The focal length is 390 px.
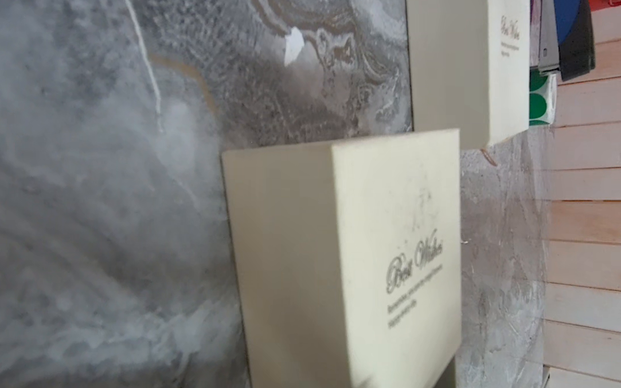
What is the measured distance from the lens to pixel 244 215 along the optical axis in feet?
0.318

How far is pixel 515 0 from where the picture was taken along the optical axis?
0.198 meters

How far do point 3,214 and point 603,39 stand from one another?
0.793 metres

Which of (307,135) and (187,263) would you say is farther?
(307,135)

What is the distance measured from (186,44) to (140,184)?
0.107 feet

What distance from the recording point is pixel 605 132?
61.1 centimetres

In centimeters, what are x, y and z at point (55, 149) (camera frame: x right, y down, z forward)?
(-4.6, -0.7, 7.2)

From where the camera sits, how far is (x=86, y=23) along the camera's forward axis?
7.6cm

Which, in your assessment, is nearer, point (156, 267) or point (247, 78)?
point (156, 267)

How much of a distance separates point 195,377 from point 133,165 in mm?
49

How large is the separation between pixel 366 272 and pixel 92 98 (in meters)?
0.065

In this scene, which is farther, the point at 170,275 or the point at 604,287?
the point at 604,287

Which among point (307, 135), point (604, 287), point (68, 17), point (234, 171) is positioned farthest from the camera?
point (604, 287)

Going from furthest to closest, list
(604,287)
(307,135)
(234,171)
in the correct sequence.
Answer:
(604,287), (307,135), (234,171)

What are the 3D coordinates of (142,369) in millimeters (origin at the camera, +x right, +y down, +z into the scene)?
(-36, 36, 83)

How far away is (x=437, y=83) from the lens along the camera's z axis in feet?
0.576

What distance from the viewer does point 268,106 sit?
4.42 inches

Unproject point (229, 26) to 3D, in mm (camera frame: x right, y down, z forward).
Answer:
(-21, -40, 102)

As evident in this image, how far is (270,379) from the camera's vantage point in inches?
4.00

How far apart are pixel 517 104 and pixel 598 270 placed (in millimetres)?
569

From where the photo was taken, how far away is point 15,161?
67 mm

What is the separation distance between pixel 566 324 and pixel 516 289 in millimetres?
351

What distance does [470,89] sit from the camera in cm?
16.7
